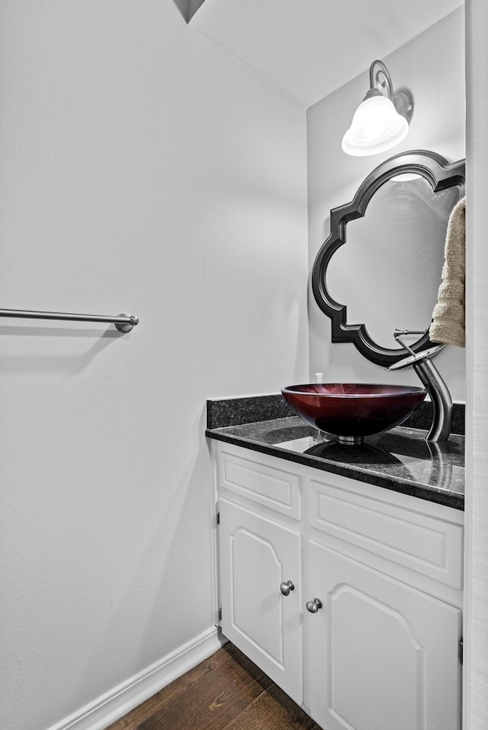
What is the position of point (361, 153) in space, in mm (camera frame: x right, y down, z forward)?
(415, -749, 1419)

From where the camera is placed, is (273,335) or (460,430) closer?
(460,430)

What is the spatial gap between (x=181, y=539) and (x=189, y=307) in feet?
2.59

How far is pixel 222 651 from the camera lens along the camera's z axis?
4.66 ft

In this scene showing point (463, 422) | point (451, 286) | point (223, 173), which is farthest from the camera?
point (223, 173)

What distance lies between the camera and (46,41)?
106 cm

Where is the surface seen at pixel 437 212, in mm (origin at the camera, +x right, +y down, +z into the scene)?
(635, -500, 1315)

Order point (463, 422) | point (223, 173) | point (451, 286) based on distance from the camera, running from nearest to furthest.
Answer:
point (451, 286) < point (463, 422) < point (223, 173)

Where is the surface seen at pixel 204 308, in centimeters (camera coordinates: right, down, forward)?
(-14, -20, 140)

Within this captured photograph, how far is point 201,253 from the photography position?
4.56 feet

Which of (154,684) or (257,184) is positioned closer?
(154,684)

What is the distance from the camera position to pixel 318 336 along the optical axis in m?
1.72

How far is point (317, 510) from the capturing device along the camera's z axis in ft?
3.41

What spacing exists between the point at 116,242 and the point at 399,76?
1.16m

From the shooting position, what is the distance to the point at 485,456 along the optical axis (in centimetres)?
44

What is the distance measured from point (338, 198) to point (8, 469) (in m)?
1.49

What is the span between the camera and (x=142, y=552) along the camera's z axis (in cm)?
125

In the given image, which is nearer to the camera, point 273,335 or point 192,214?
point 192,214

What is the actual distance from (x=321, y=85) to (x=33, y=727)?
2.31m

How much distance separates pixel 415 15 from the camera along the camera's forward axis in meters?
1.30

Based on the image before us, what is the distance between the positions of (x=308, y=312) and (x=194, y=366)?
0.64 m

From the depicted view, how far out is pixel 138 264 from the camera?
1235 millimetres

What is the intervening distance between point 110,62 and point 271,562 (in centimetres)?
155
